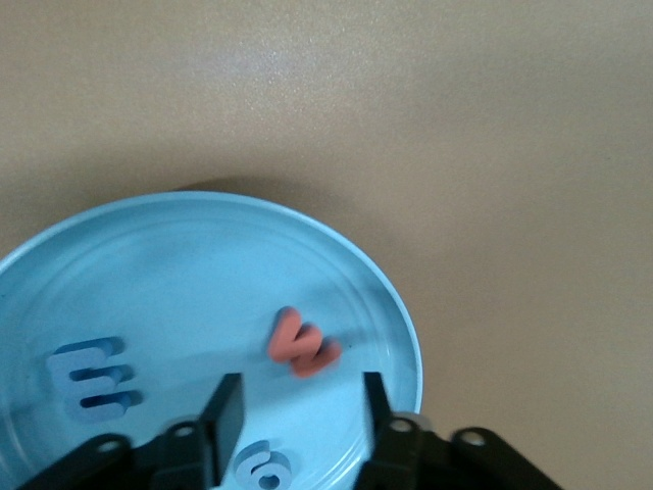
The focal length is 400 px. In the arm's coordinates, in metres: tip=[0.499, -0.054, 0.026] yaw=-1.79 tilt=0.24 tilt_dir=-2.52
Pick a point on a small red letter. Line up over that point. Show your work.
Small red letter: at (300, 346)
Where the gripper would land: (296, 359)
Error right in the picture ≈ 0.002 m
Error up in the picture ≈ 0.008 m
Picture right, in the arm's axes = (cos(yaw), sin(yaw)) = (cos(-1.79), sin(-1.79)) = (-0.217, -0.976)
Picture up, in the arm's axes = (-sin(yaw), cos(yaw)) = (0.976, -0.217)
Move = error right × picture right + error up × picture up = 0.002 × (-0.217, -0.976) + 0.008 × (0.976, -0.217) = (0.007, -0.004) m
Target = tip + move = (0.499, -0.054) + (0.007, -0.004) = (0.506, -0.058) m
Distance to move = √(0.007² + (-0.004)²) = 0.008 m
Lined up to begin with (within 0.02 m)? 0.008 < 0.02, so yes
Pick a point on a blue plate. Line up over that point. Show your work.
Blue plate: at (184, 276)
Where the gripper would land: (296, 359)
Error right in the picture ≈ -0.047 m
Error up in the picture ≈ 0.044 m
Picture right, in the arm's axes = (cos(yaw), sin(yaw)) = (cos(-1.79), sin(-1.79)) = (-0.217, -0.976)
Picture up, in the arm's axes = (-sin(yaw), cos(yaw)) = (0.976, -0.217)
Move = error right × picture right + error up × picture up = -0.047 × (-0.217, -0.976) + 0.044 × (0.976, -0.217) = (0.053, 0.036) m
Target = tip + move = (0.499, -0.054) + (0.053, 0.036) = (0.552, -0.018) m
Distance to move = √(0.053² + 0.036²) = 0.064 m
Lined up to begin with (within 0.02 m)? 0.064 ≥ 0.02, so no
